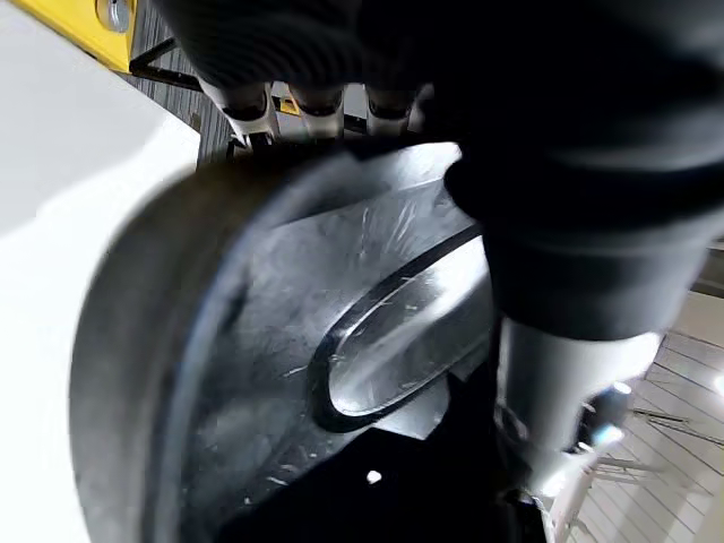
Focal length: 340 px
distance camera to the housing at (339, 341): 13.4 centimeters.
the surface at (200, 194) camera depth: 10.2 centimeters.
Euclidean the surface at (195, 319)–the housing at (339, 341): 6.0 centimeters.
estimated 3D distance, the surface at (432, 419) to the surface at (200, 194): 16.8 centimeters.
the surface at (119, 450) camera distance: 10.2 centimeters.
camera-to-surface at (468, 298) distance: 18.3 centimeters.
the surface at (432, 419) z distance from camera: 19.9 centimeters.
